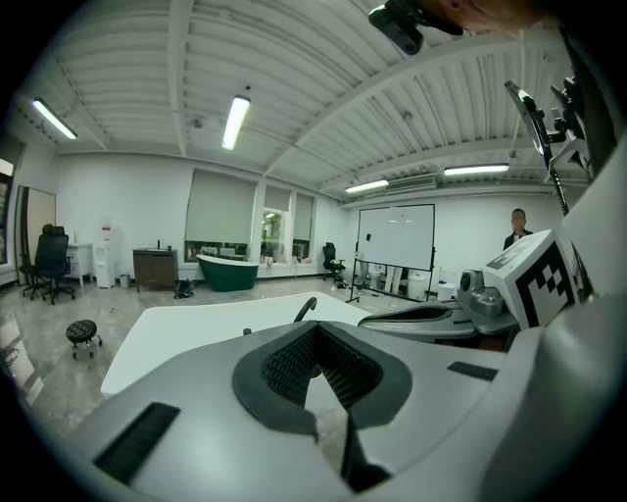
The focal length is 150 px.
### the depth at point column 418, row 171? Measure in meters.
2.72 m from the camera.

### Could you check if point column 199, row 148 is closer to the camera than 4 m?
Yes

### Who is nearer to the camera, point column 421, row 273 or point column 239, row 120?
Point column 239, row 120, by the look of it.

### is point column 204, row 175 nearer to camera compared to point column 423, row 208
No

### is the camera less than 1 m away from point column 215, row 125
No

### Point column 423, row 208 from point column 199, row 148, distance? Measure in meters.
Estimated: 4.19 m.

### What is the distance between point column 239, row 120 and point column 421, row 273, measured point to point? Measure in meters.
Approximately 4.59 m.

